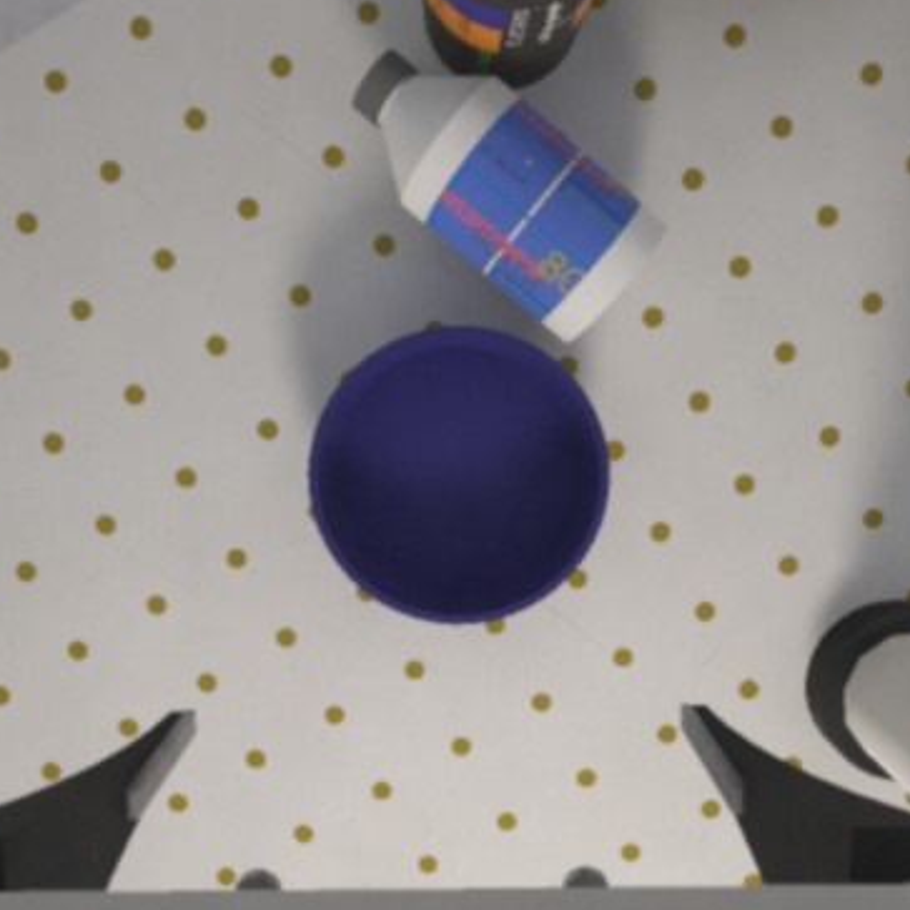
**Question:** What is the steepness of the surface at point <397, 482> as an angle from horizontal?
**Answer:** 0°

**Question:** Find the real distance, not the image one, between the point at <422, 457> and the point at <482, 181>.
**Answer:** 5.4 in

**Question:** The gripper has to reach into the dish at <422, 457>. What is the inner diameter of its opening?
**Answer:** 5.1 in

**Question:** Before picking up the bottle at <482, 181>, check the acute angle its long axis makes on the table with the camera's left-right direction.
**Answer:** 40°

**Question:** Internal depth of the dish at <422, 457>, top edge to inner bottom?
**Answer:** 1.4 in

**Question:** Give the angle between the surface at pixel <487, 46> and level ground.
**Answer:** 90°

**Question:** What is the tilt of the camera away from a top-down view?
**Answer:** 7°

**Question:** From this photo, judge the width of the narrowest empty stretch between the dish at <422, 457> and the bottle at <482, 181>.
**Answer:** 0.4 in

